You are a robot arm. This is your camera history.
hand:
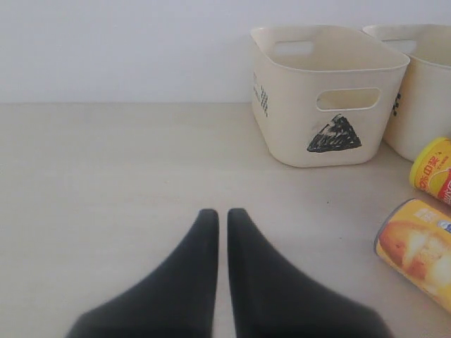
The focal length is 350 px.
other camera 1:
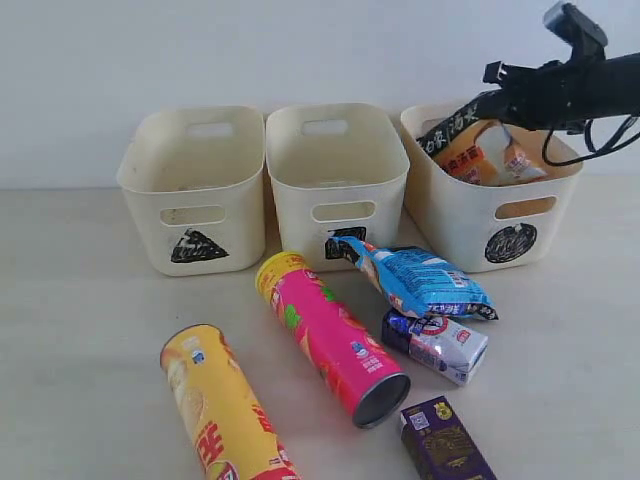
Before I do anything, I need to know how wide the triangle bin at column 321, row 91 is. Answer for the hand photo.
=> 22.4 cm
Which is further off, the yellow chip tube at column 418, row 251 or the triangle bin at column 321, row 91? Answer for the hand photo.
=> the triangle bin
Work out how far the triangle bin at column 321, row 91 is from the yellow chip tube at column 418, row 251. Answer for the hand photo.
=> 19.5 cm
